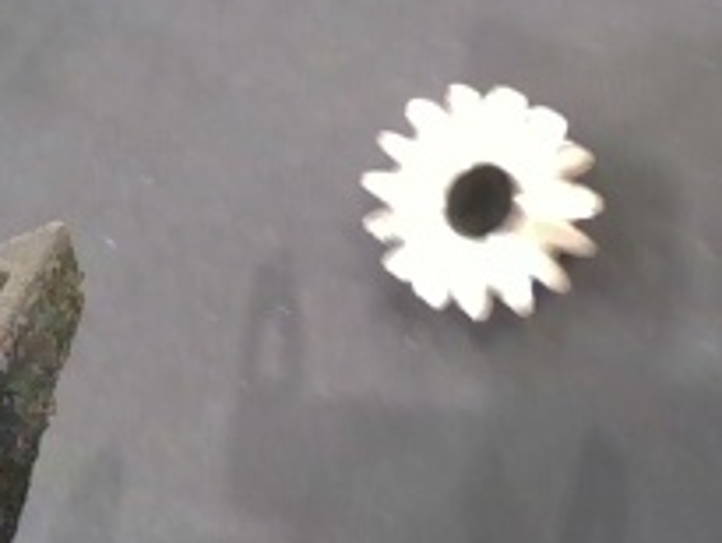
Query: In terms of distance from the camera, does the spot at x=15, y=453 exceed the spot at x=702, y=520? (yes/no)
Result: no
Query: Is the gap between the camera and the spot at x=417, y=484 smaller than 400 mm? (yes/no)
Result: yes
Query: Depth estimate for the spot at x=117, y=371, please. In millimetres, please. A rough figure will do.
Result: That's 253 mm.
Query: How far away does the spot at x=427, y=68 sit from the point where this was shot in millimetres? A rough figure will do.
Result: Close to 236 mm.
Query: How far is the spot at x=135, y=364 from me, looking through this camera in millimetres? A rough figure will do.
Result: Approximately 252 mm.
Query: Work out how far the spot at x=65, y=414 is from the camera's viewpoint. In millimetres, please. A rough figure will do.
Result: Approximately 256 mm.
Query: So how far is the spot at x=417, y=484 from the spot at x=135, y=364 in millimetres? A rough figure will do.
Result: Somewhere around 67 mm.
